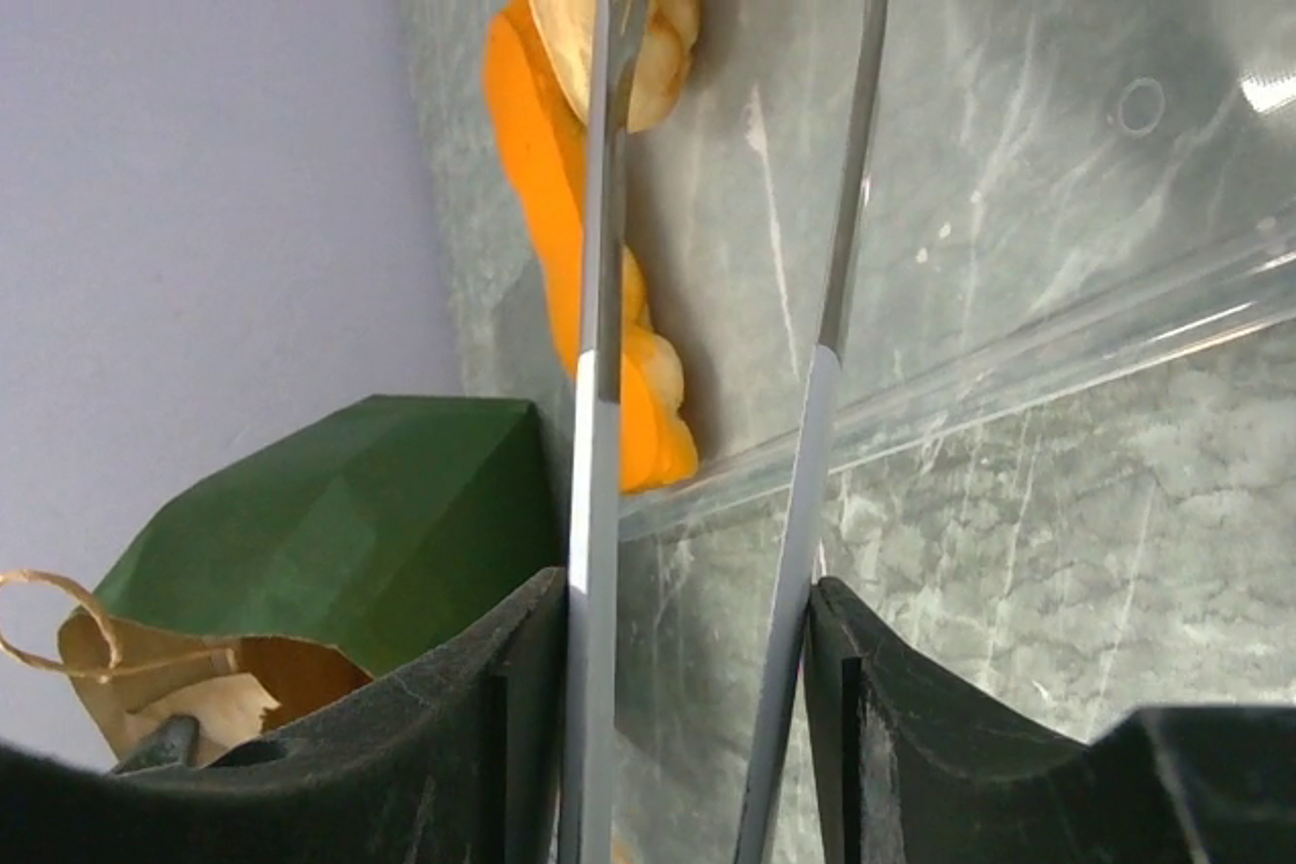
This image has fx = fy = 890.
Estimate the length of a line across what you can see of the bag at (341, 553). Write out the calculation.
True size: about 26.4 cm
Endpoints: (73, 683), (543, 457)
Size in the image = sqrt((543 - 73)^2 + (683 - 457)^2) = 522 px
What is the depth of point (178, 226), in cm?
66.6
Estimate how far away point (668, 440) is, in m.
0.351
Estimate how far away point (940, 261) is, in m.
0.234
